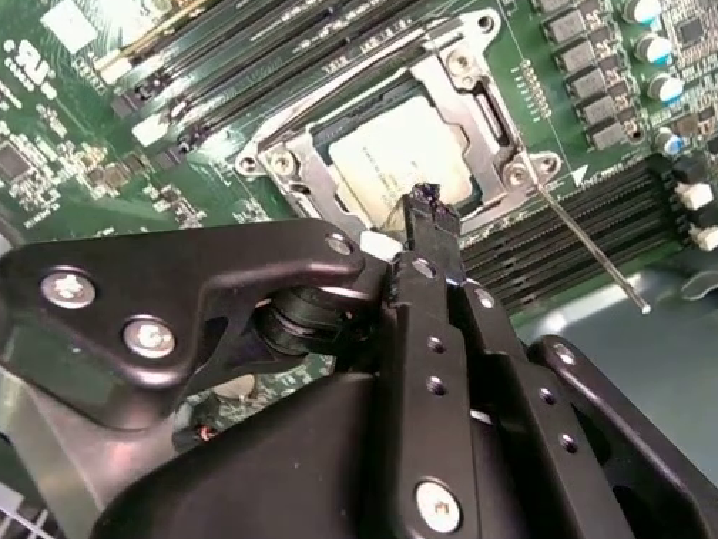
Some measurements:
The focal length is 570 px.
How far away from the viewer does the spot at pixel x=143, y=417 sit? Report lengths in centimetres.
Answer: 6.9 cm.
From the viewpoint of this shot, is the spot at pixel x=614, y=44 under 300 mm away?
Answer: Yes.
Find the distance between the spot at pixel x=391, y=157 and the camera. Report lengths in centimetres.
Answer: 19.5 cm.
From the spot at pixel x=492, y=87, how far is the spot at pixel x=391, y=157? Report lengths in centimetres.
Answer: 4.1 cm.
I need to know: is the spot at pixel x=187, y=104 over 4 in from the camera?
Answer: Yes.
